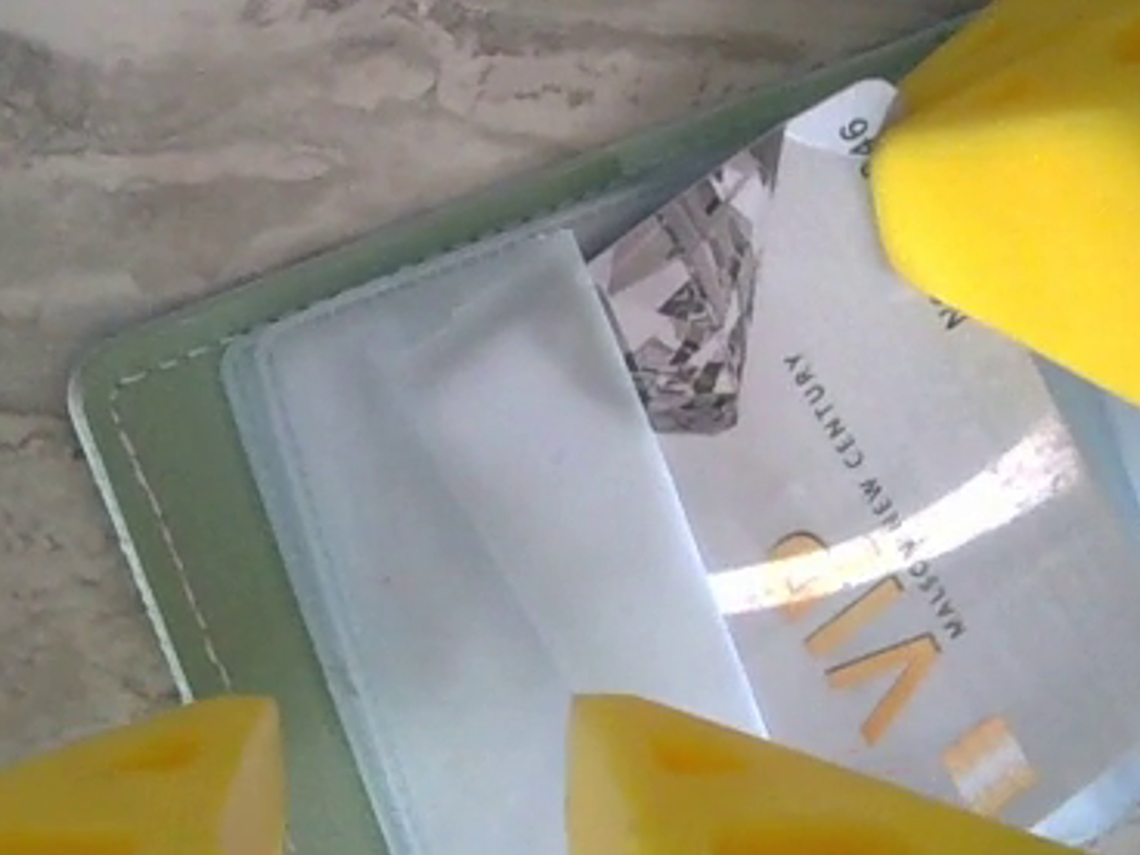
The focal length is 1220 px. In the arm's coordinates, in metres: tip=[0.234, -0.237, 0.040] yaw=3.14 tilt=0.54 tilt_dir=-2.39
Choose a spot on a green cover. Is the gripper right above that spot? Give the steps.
Green cover: at (147, 398)
Where the gripper would land: (308, 641)
Error right in the image ≈ -0.015 m
Error up in the image ≈ 0.026 m
Image right, in the arm's axes = (cos(yaw), sin(yaw)) = (cos(3.14), sin(3.14)) = (-1.000, 0.002)
Image up, in the arm's axes = (-sin(yaw), cos(yaw)) = (-0.002, -1.000)
Move = error right × image right + error up × image up = -0.015 × (-1.000, 0.002) + 0.026 × (-0.002, -1.000) = (0.015, -0.026) m
New position = tip + move = (0.234, -0.237) + (0.015, -0.026) = (0.249, -0.263) m
Distance to move = √(0.015² + (-0.026)²) = 0.030 m
Lined up (within 0.02 m)? 0.030 ≥ 0.02, so no
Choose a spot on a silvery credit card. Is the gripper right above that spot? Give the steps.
Silvery credit card: at (952, 627)
Where the gripper would land: (308, 641)
Error right in the image ≈ 0.078 m
Error up in the image ≈ -0.008 m
Image right, in the arm's axes = (cos(yaw), sin(yaw)) = (cos(3.14), sin(3.14)) = (-1.000, 0.002)
Image up, in the arm's axes = (-sin(yaw), cos(yaw)) = (-0.002, -1.000)
Move = error right × image right + error up × image up = 0.078 × (-1.000, 0.002) + (-0.008) × (-0.002, -1.000) = (-0.078, 0.008) m
New position = tip + move = (0.234, -0.237) + (-0.078, 0.008) = (0.156, -0.229) m
Distance to move = √((-0.078)² + 0.008²) = 0.078 m
Lined up (within 0.02 m)? 0.078 ≥ 0.02, so no
